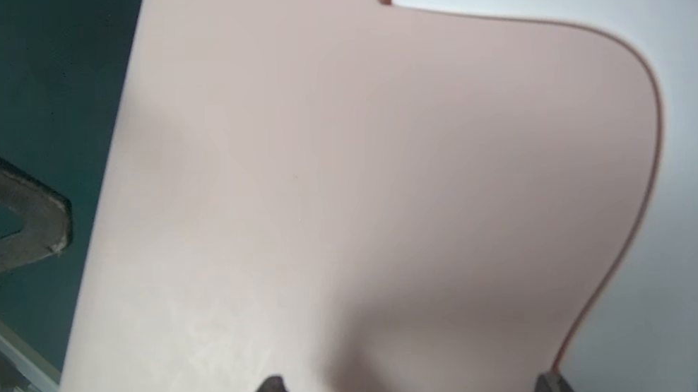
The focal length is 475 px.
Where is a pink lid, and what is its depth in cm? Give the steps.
Location: (334, 162)
Opposite edges: (93, 226), (570, 330)
Span in the image = √((570 - 93)² + (330 - 226)²) = 488 px
Actual span ≈ 12.8 cm
Depth = focal length × actual span / span in the image = 475 × 12.8 / 488 = 12.5 cm
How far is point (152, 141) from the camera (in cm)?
13.1
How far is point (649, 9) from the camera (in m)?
0.10
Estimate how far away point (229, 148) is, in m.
0.12
